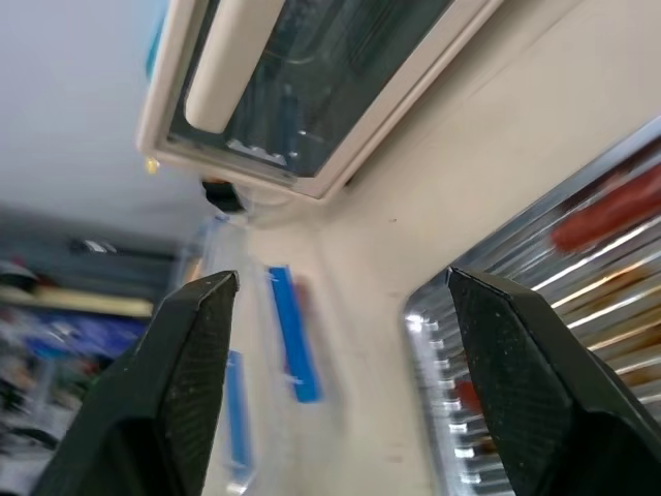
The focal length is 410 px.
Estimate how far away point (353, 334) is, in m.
0.354
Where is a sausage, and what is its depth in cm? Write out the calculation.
Location: (634, 202)
Opposite edges: (603, 198), (622, 231)
Span in pixels = √((622 - 603)² + (231 - 198)²) = 38 px
Actual span ≈ 1.6 cm
Depth = focal length × actual span / span in pixels = 410 × 1.6 / 38 = 17.3 cm
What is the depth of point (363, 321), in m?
0.345
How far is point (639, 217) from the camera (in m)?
0.168
